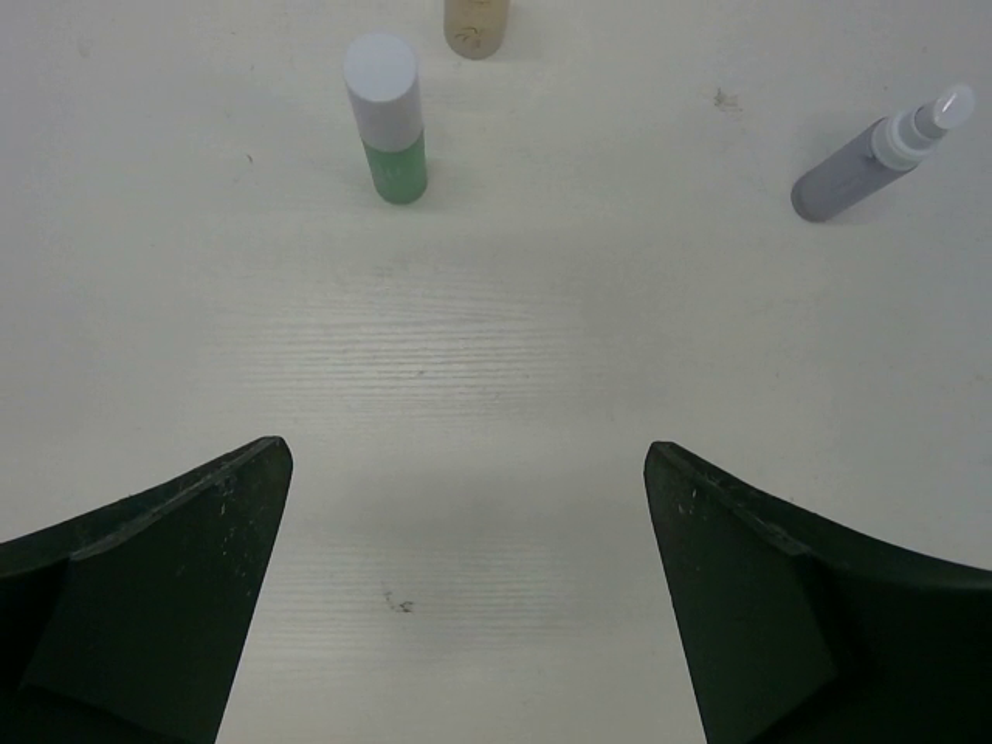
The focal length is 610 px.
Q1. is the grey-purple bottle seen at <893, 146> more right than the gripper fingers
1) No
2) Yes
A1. 2

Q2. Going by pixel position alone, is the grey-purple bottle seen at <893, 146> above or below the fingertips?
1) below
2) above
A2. 2

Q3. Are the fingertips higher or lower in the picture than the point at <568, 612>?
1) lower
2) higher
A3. 2

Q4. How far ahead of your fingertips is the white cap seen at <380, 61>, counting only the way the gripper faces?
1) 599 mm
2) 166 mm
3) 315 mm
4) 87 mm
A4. 2

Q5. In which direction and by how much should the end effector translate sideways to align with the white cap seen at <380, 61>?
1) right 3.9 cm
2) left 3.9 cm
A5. 2

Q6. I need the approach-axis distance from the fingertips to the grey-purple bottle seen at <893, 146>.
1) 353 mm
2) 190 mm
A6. 2

